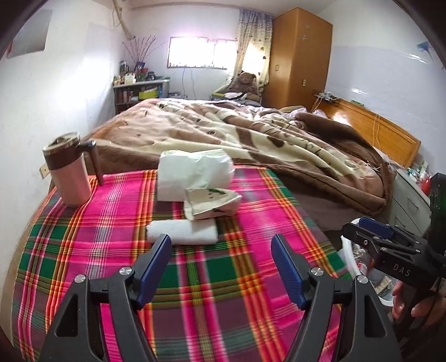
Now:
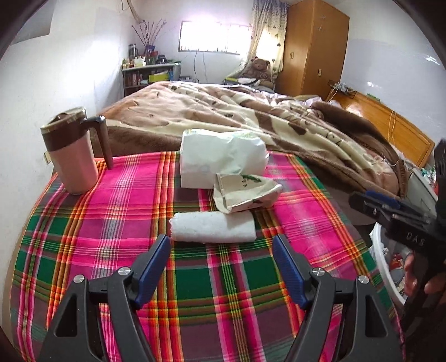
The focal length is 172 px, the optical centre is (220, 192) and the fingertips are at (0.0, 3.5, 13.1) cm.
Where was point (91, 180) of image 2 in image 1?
[85, 195]
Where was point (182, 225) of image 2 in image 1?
[156, 231]
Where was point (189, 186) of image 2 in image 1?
[165, 200]
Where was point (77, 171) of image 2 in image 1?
[73, 188]
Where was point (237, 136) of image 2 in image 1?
[205, 155]
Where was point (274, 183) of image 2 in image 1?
[236, 194]
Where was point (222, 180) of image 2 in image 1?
[191, 194]
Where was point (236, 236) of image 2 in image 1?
[199, 239]
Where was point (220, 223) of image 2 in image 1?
[186, 228]
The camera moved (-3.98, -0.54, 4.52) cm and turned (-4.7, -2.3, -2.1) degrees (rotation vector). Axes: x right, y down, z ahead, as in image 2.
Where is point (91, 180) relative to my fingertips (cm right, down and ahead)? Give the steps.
Match in image 1: (85, 195)
Lens distortion: too large to triangulate
Estimated depth ≈ 23.1 cm
Right of the camera ≈ -22.0 cm
Down from the camera ≈ -1.9 cm
From the fingertips = (right, down, depth) - fingertips = (-22.0, -1.9, 23.1) - (0.0, 3.5, 13.1) = (-22.0, -5.4, 10.0) cm
Would closing now pinch that exact spot? no
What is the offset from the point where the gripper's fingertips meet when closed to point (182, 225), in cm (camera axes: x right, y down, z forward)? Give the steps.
Match in image 1: (156, 231)
Lens distortion: too large to triangulate
Estimated depth ≈ 18.4 cm
Right of the camera ≈ -4.2 cm
Down from the camera ≈ 3.7 cm
From the fingertips = (right, down, depth) - fingertips = (-4.2, 3.7, 18.4) - (0.0, 3.5, 13.1) = (-4.2, 0.2, 5.3) cm
Would closing now pinch that exact spot? no
